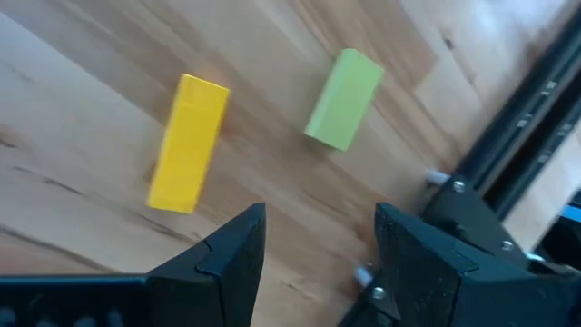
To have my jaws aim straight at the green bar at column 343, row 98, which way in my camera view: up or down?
Up.
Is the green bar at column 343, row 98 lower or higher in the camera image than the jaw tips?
Higher.
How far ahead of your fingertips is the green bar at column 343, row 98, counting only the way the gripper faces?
Roughly 10.0 centimeters.
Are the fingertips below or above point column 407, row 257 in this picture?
Above.
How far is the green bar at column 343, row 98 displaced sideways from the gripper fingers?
2.0 centimeters right.
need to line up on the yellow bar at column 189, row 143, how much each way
7.0 centimeters left / 0.9 centimeters up.
